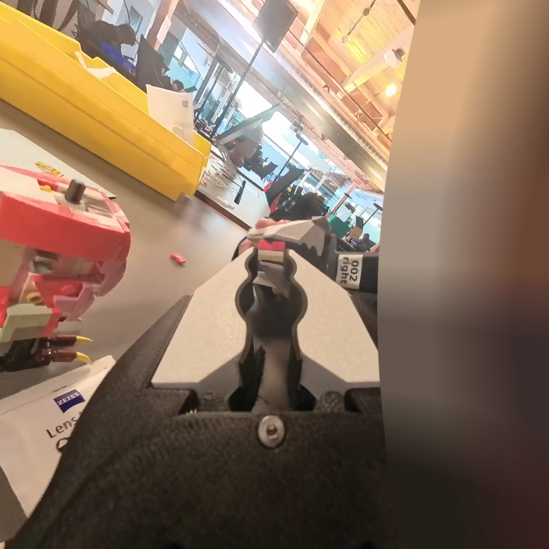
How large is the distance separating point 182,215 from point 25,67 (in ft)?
0.831

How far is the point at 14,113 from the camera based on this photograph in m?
0.309

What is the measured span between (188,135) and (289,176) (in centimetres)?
174.7

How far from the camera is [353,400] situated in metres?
0.061

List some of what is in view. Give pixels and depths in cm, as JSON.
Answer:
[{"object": "loose red brick", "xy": [178, 258], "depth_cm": 27.1}, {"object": "grey table", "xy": [166, 237], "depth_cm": 30.3}, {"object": "white sachet", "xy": [44, 416], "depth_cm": 10.2}, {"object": "yellow bin", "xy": [104, 98], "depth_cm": 32.6}]

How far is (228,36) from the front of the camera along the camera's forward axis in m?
4.703

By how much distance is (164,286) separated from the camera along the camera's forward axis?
22.4 centimetres

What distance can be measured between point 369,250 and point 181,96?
13.895 feet

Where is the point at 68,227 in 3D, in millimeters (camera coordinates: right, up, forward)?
(-74, 17, 83)

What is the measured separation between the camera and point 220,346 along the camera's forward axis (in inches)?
2.90

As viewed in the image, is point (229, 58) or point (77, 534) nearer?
point (77, 534)

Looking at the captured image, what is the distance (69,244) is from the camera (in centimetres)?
8.7

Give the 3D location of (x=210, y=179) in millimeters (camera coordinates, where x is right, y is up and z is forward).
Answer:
(-214, 316, 766)

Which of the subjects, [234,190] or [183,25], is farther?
[183,25]

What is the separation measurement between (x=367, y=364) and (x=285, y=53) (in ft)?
21.213

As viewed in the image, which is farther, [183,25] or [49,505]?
[183,25]

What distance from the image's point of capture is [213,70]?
475.2 centimetres

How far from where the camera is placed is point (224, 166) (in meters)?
1.312
